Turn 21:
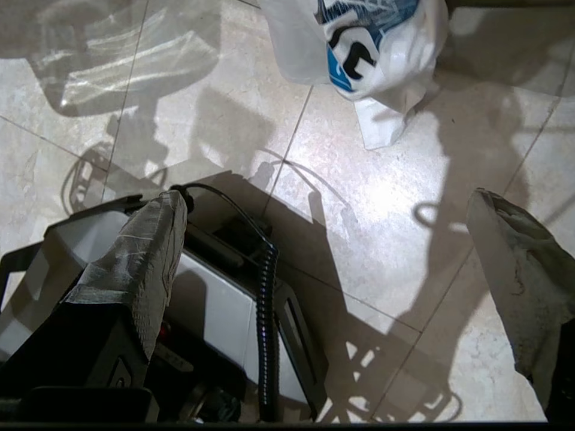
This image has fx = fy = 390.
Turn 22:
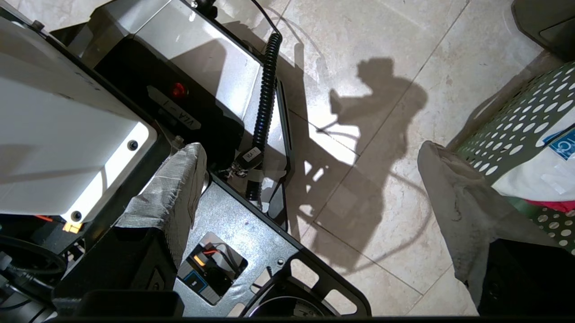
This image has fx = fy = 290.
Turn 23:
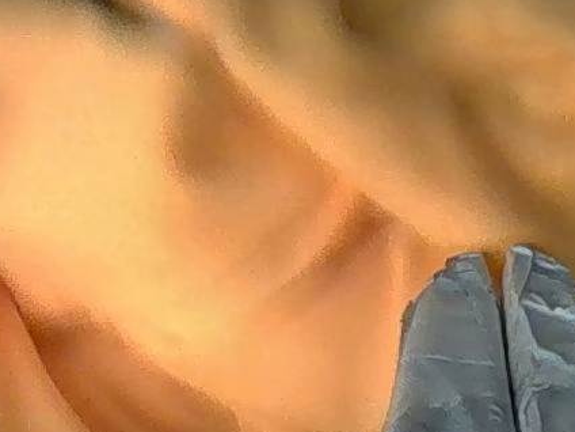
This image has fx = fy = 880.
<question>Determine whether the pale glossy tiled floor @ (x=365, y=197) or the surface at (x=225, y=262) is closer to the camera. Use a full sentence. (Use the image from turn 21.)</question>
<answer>Comparing the pale glossy tiled floor @ (x=365, y=197) and the surface at (x=225, y=262), the smaller distance from the camera belongs to the surface at (x=225, y=262).</answer>
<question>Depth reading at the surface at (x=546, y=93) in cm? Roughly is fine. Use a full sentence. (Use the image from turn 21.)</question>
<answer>The picture puts the surface at (x=546, y=93) at a depth of 53 cm.</answer>
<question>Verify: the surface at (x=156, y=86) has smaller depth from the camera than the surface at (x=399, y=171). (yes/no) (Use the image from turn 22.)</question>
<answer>yes</answer>
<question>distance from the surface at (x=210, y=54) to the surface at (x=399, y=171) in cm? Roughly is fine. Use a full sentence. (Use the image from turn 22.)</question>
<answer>The 3D distance between the surface at (x=210, y=54) and the surface at (x=399, y=171) comes to 50 cm.</answer>
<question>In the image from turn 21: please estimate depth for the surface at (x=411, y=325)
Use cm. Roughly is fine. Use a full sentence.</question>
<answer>The surface at (x=411, y=325) has a depth from the camera of 67 cm.</answer>
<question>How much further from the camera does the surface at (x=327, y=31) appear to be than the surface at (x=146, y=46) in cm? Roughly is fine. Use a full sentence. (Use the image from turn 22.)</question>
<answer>Along the viewing axis, the surface at (x=327, y=31) lies beyond the surface at (x=146, y=46) by 18 cm.</answer>
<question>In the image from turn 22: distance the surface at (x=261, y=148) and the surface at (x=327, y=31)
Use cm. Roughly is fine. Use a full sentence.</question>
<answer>The distance of the surface at (x=261, y=148) from the surface at (x=327, y=31) is about 38 cm.</answer>
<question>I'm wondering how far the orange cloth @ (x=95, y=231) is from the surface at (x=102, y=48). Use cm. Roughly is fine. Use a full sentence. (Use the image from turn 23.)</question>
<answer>Measured point to point, the surface at (x=102, y=48) and the orange cloth @ (x=95, y=231) are 3 cm apart.</answer>
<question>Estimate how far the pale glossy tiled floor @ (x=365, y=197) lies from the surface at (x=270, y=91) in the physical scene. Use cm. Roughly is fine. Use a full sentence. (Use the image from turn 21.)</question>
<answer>Measured point to point, the surface at (x=270, y=91) and the pale glossy tiled floor @ (x=365, y=197) are 24 cm apart.</answer>
